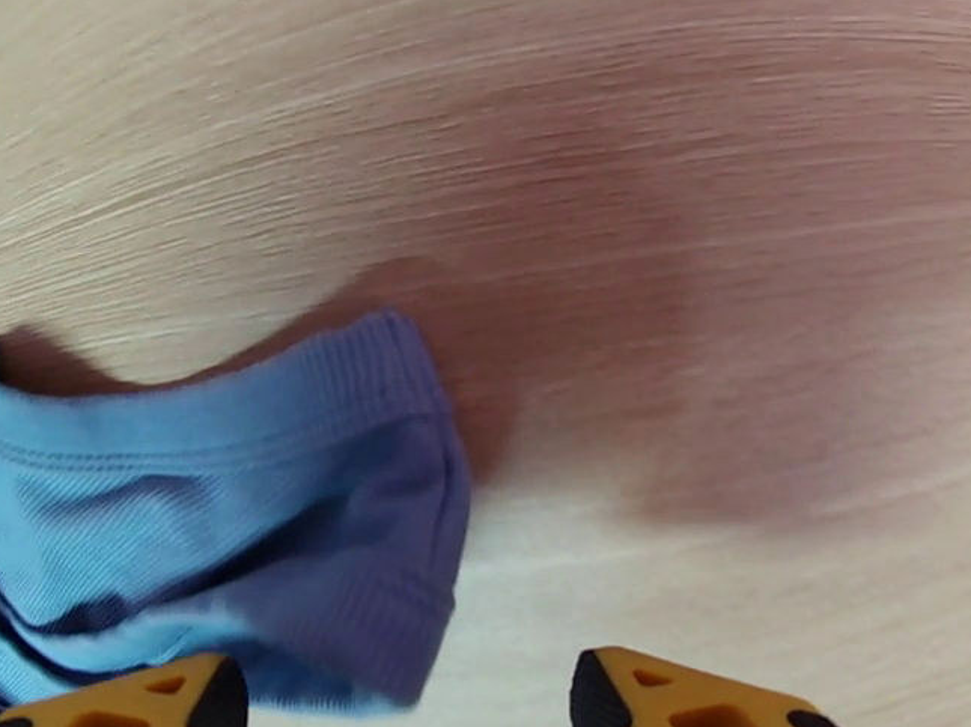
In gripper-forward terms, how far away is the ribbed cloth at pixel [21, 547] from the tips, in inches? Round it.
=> Roughly 2 inches.
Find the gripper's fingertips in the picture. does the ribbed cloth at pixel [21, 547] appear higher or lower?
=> Higher.
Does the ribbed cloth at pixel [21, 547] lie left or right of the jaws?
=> Left.
